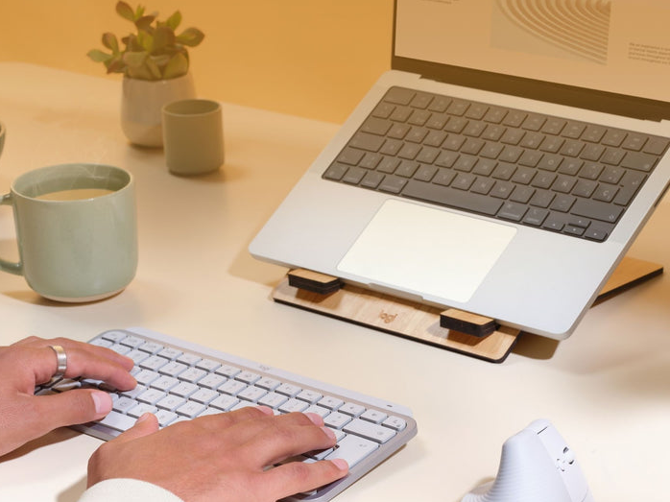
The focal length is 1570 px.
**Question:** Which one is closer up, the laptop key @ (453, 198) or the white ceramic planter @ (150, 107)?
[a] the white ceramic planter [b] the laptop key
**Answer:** b

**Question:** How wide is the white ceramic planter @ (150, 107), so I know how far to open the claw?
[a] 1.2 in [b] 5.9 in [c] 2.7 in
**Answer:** c

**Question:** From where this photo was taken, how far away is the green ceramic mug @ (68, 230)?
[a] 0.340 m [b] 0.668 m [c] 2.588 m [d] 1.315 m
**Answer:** d

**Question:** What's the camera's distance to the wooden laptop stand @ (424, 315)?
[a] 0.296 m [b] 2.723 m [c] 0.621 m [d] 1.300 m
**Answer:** d

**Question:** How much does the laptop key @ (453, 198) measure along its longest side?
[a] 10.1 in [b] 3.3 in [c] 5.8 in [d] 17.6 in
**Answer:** b

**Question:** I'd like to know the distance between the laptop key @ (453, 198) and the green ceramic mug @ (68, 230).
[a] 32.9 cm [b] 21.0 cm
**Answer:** a

